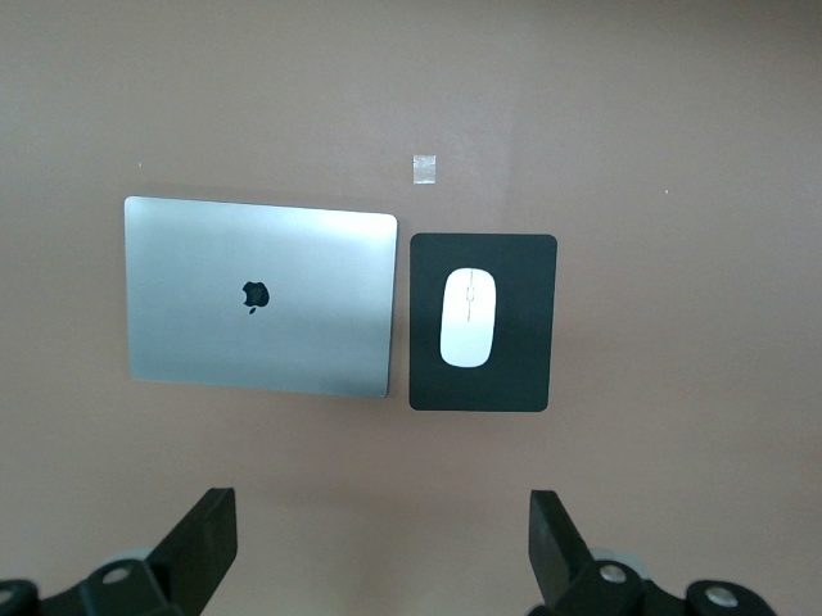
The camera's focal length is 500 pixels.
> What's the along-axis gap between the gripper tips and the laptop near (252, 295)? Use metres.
Estimated 0.405 m.
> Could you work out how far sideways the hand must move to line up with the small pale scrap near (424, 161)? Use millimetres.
I'd say 20 mm to the right.
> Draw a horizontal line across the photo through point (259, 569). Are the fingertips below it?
No.
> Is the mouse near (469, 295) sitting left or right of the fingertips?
Confirmed: right.
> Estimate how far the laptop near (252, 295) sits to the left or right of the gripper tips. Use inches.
Around 6.9 in to the left.
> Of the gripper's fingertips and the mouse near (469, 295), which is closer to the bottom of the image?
The gripper's fingertips are closer to the bottom edge than the mouse near (469, 295).
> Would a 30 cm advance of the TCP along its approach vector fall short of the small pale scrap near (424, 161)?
Yes
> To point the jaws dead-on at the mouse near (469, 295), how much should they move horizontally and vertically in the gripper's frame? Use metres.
It's 0.071 m to the right and 0.047 m up in the gripper's frame.
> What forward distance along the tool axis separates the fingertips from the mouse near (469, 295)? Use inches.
16.0 in from the fingertips.
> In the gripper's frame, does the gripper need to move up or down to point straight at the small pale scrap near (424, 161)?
It's up.
